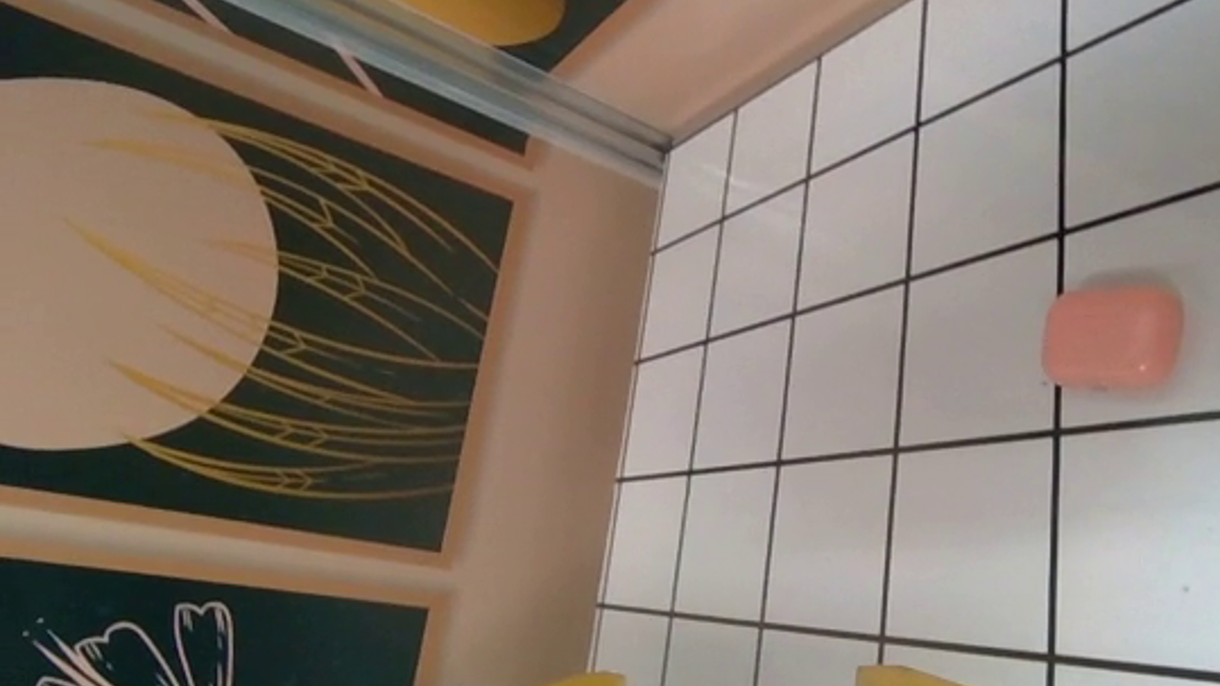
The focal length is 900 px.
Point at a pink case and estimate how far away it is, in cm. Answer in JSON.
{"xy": [1112, 340], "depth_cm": 37.8}
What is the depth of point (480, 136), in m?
0.78
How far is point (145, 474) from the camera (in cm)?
60.1
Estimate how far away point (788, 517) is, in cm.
54.8
